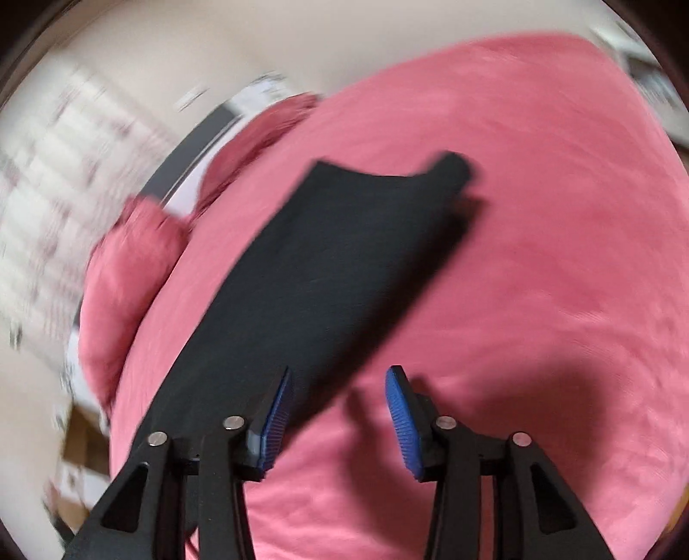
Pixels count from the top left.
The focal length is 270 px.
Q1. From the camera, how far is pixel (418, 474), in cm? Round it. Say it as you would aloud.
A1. Six centimetres

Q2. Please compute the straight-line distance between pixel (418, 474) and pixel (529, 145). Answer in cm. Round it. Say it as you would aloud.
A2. Twenty-eight centimetres

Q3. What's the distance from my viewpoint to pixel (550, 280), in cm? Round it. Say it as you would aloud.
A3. Twelve centimetres

